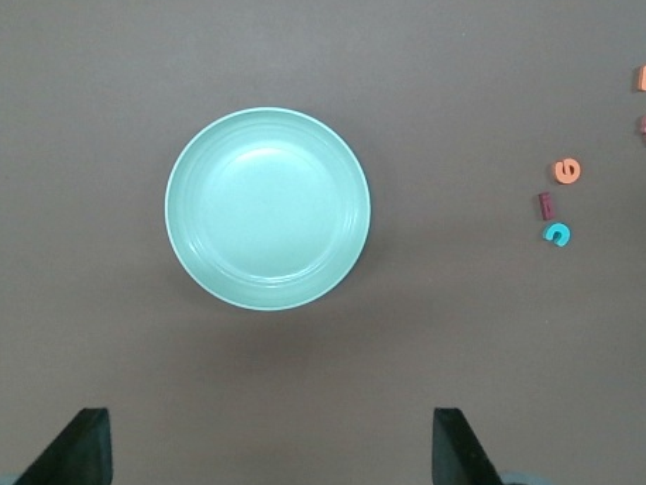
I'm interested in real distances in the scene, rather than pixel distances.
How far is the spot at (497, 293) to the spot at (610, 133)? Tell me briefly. It's about 20.0cm.
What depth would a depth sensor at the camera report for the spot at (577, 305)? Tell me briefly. About 58.9cm from the camera.
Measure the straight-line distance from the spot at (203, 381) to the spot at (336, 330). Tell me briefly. ~15.0cm
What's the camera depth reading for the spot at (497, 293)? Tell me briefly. Its depth is about 58.2cm.
